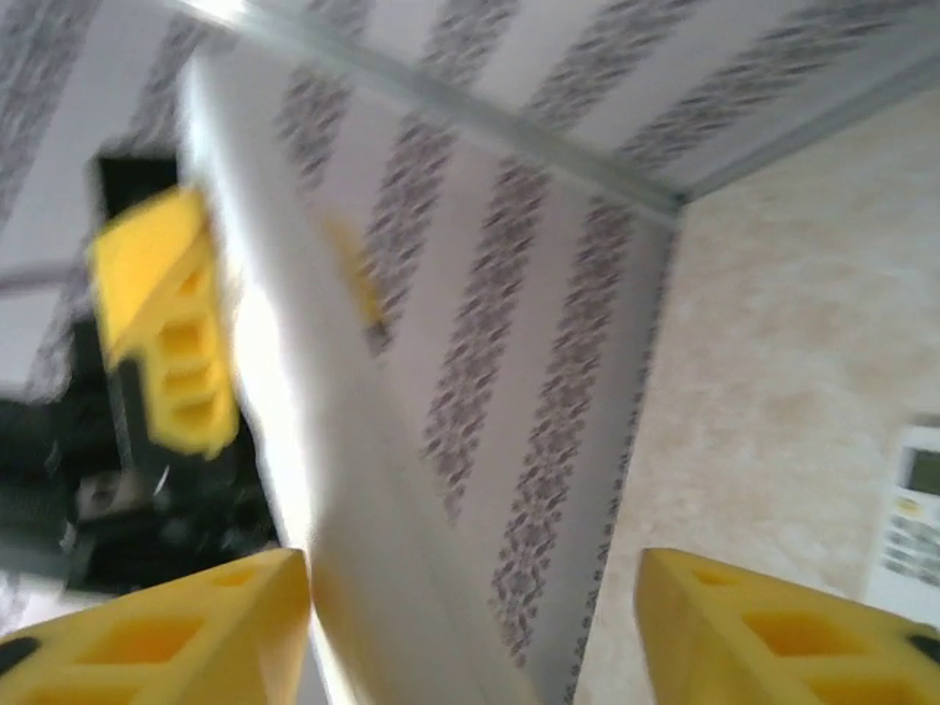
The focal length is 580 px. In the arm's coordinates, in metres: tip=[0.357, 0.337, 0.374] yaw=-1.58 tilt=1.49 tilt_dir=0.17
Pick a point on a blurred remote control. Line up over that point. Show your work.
Blurred remote control: at (911, 532)
Where the gripper would land: (474, 576)
Gap right in the image ≈ -0.088 m, ignoring height (the point only appears right of the landing spot because of the viewpoint)
Gap up in the image ≈ 0.166 m
Image right, in the arm's axes = (cos(yaw), sin(yaw)) = (cos(-1.58), sin(-1.58)) = (-0.009, -1.000)
Image up, in the arm's axes = (-sin(yaw), cos(yaw)) = (1.000, -0.009)
Move = gap right × image right + gap up × image up = -0.088 × (-0.009, -1.000) + 0.166 × (1.000, -0.009) = (0.167, 0.087) m
Goal = tip + move = (0.357, 0.337) + (0.167, 0.087) = (0.524, 0.424) m
Distance to move = √(0.167² + 0.087²) = 0.188 m
Lined up already (within 0.02 m)? 0.188 ≥ 0.02, so no
